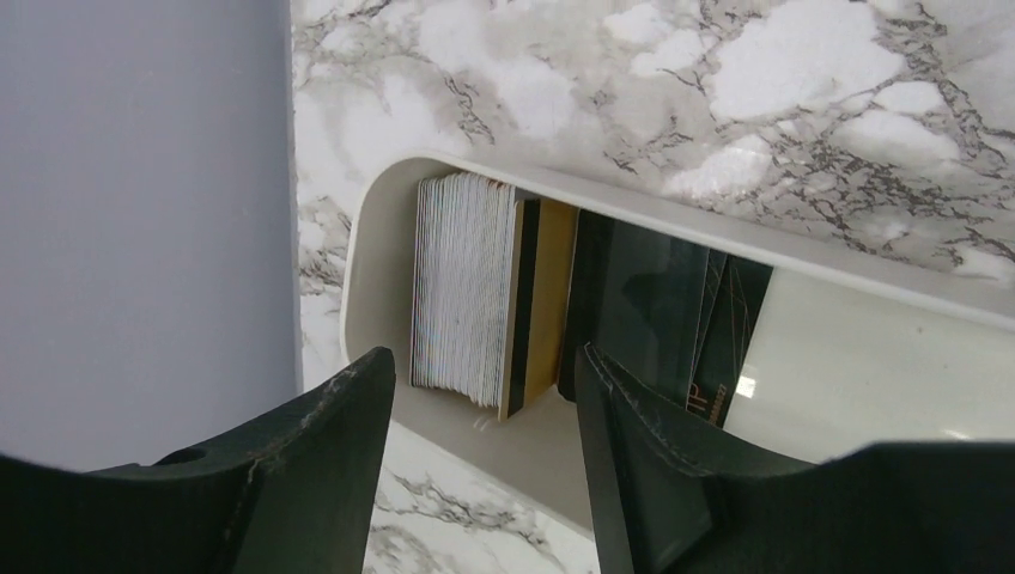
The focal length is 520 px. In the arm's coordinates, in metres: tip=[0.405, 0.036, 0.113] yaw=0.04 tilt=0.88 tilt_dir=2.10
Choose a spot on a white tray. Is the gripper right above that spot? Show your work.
White tray: at (360, 263)
Going straight down, the gripper lands at: (589, 317)
Error right in the picture ≈ -0.067 m
Error up in the picture ≈ 0.025 m
Picture right, in the arm's axes = (cos(yaw), sin(yaw)) = (cos(0.04), sin(0.04)) = (0.999, 0.040)
Picture up, in the arm's axes = (-sin(yaw), cos(yaw)) = (-0.040, 0.999)
Move = error right * picture right + error up * picture up = -0.067 * (0.999, 0.040) + 0.025 * (-0.040, 0.999) = (-0.068, 0.022) m
Target = tip + move = (0.405, 0.036) + (-0.068, 0.022) = (0.337, 0.058) m
Distance to move = sqrt((-0.068)^2 + 0.022^2) = 0.071 m
Lined up (within 0.02 m)? 0.071 >= 0.02, so no
